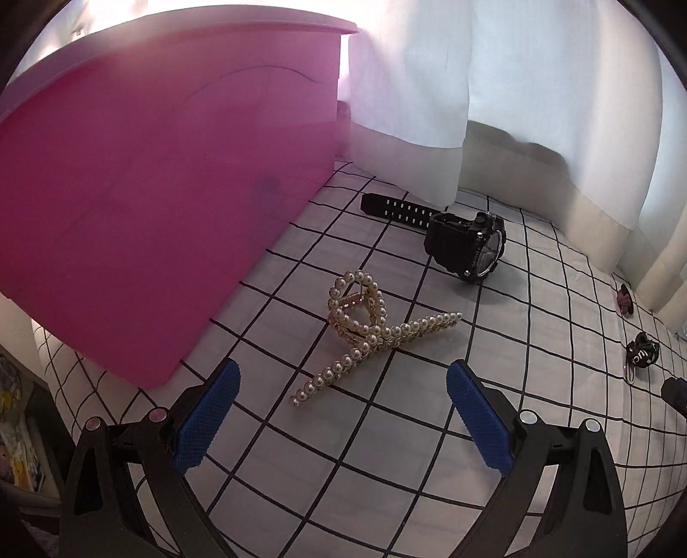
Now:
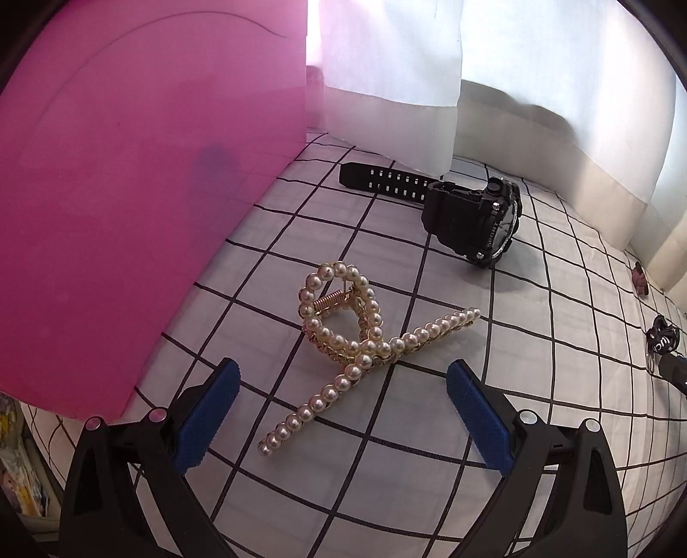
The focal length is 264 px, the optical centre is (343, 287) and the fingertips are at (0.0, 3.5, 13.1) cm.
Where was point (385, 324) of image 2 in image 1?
[389, 318]
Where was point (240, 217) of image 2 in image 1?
[278, 232]
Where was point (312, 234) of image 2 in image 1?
[336, 250]
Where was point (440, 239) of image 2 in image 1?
[436, 260]
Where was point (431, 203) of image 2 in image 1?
[430, 231]
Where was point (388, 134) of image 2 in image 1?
[403, 169]
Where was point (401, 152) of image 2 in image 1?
[413, 185]
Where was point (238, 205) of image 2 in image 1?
[277, 222]
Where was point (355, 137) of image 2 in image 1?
[376, 169]
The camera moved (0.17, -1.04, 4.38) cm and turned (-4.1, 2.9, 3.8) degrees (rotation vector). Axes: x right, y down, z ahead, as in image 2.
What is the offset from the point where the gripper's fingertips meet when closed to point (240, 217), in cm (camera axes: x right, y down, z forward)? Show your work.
In image 1: (278, 232)
Lens distortion: too large to triangulate
Depth by eye ≈ 17.4 cm
Right of the camera ≈ -7.4 cm
Down from the camera ≈ -5.0 cm
Offset = (right, down, depth) - fingertips = (-7.4, -5.0, 17.4) - (0.0, 3.5, 13.1) = (-7.4, -8.5, 4.3) cm
Between the fingers? no
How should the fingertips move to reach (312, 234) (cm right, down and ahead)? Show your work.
In image 1: (336, 250)
Lens distortion: small
With the camera's turn undone = (336, 250) rotated by (4.1, -2.9, -3.8) degrees = (319, 231)
Shift in x = 319 - 312 = 7 px, too small to triangulate
Depth by eye ≈ 17.1 cm
Right of the camera = (x - centre x) · depth / focal length = (312 - 343) · 17.1 / 264 = -2.0 cm
Down from the camera = (y - centre y) · depth / focal length = (234 - 287) · 17.1 / 264 = -3.4 cm
Offset = (right, down, depth) - fingertips = (-2.0, -3.4, 17.1) - (0.0, 3.5, 13.1) = (-2.0, -6.9, 4.0) cm
Between the fingers? no
